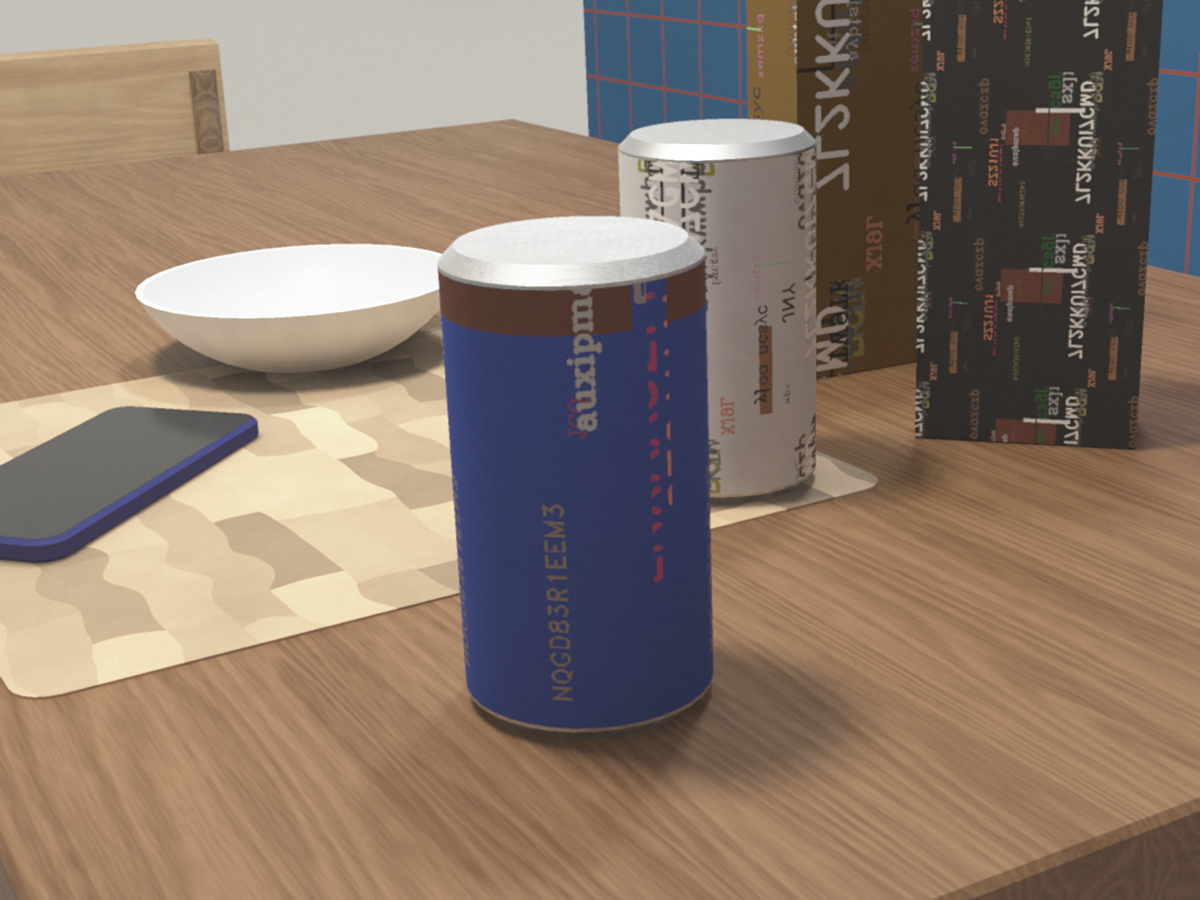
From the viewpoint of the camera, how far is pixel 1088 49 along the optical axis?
0.598 metres

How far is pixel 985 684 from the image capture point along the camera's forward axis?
0.464 meters

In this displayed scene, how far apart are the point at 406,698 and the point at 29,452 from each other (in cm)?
25.5

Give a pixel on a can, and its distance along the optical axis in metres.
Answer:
(749, 284), 0.571 metres

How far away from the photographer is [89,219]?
1.156 meters

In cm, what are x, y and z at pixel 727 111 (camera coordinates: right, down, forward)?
(10.0, -26.6, 138.3)

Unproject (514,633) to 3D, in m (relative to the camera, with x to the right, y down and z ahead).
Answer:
(-0.021, 0.045, 0.436)

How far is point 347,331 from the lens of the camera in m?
0.744

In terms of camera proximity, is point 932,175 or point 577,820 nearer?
point 577,820

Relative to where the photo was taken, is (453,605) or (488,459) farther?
(453,605)

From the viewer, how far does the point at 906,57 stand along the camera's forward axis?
2.340 feet

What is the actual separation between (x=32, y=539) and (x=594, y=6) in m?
1.068

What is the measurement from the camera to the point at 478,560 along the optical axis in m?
0.438

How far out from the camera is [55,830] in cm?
41.1

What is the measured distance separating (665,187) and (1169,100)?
528 millimetres

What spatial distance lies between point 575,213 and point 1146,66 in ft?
1.816

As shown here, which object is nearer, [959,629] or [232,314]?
[959,629]

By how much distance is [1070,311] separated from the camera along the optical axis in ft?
2.060
